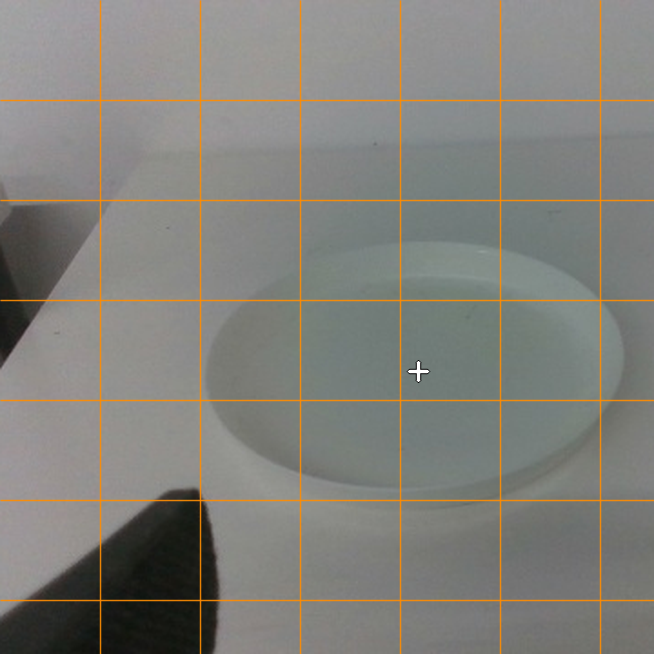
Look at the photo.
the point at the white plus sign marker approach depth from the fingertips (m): 0.254
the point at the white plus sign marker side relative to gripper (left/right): left
